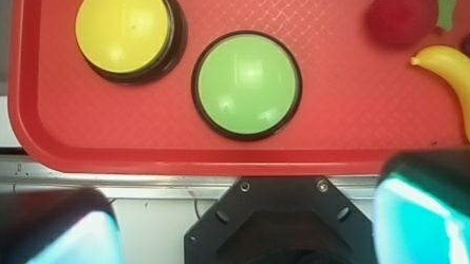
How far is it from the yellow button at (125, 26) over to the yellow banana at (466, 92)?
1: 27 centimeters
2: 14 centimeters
1
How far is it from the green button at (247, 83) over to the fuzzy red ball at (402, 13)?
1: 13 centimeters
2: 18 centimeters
1
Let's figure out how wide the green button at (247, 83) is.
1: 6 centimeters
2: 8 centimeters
2
